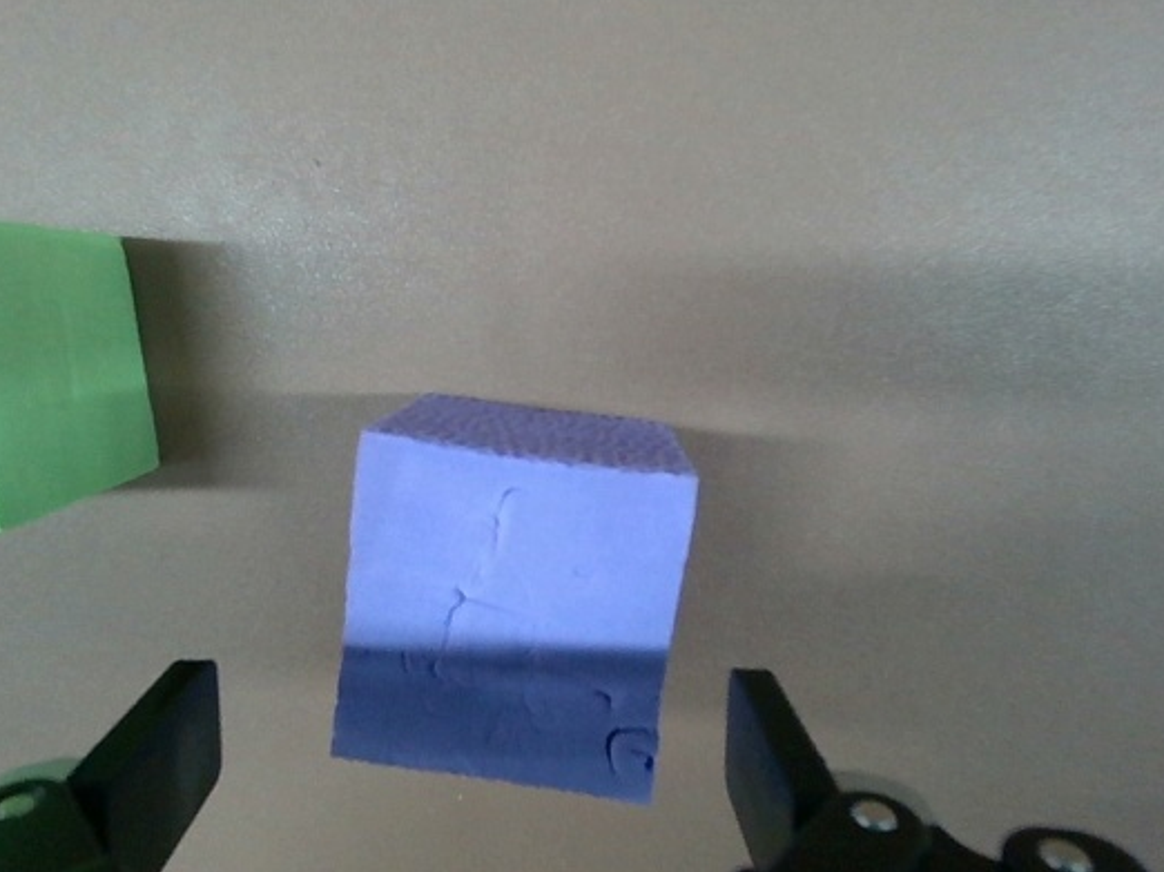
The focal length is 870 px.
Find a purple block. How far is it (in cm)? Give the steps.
Pixel: (518, 531)
Endpoints: (350, 567), (674, 616)
Size in pixels = √((674 − 350)² + (616 − 567)²) = 328 px
Physical size ≈ 5.8 cm
Depth = focal length × physical size / size in pixels = 870 × 5.8 / 328 = 15.4 cm
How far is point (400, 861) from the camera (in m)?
0.225
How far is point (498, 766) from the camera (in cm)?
15.7
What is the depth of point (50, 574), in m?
0.223
